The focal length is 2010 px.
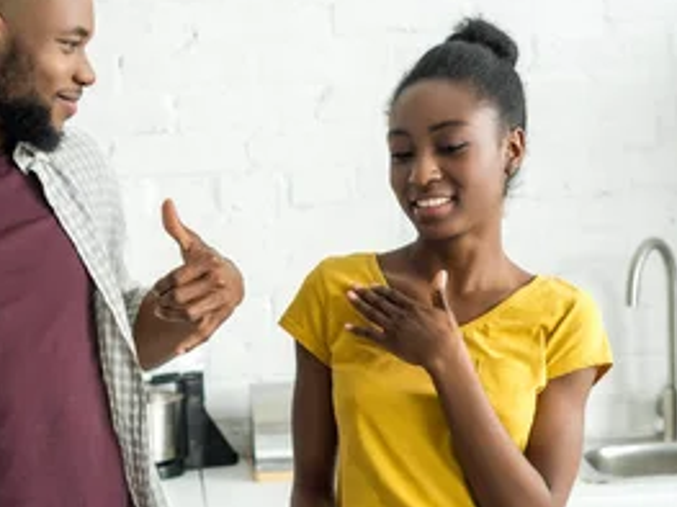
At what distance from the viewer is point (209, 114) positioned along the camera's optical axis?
3.78 meters

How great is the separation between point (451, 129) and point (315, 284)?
273 millimetres

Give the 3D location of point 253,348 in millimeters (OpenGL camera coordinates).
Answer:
(-162, -182, -3826)

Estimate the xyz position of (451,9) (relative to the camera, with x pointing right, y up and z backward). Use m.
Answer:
(0.21, 0.46, -3.81)

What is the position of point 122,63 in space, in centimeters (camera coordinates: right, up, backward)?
(-40, 36, -376)

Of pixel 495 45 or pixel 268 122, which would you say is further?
pixel 268 122

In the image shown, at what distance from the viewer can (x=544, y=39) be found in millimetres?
3835

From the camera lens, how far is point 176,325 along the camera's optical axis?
8.10 ft

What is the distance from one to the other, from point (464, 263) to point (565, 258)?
1358 mm

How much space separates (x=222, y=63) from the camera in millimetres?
3780

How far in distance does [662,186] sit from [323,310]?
148 cm

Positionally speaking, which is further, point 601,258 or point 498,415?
point 601,258

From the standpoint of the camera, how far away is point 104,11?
3750 millimetres

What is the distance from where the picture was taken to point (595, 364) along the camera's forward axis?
8.25ft

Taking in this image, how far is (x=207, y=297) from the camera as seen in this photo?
235cm

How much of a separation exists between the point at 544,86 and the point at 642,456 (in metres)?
0.73

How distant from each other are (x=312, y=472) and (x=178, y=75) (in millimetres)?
1395

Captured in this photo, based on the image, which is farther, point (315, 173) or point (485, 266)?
point (315, 173)

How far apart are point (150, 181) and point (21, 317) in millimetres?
1430

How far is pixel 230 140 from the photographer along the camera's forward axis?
12.4ft

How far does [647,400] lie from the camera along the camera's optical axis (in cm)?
391
